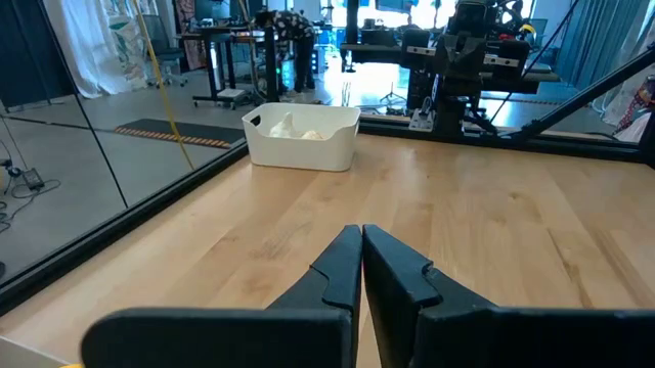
Is the gap between the camera and the surface at (505, 256) smaller than 90 centimeters?
Answer:
Yes
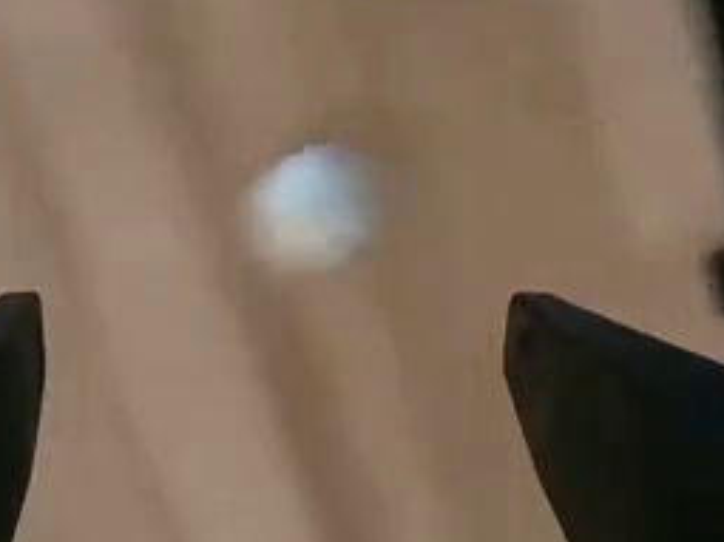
Is the gap between the camera and the surface at (265, 35) smaller than 50 centimeters?
Answer:
Yes
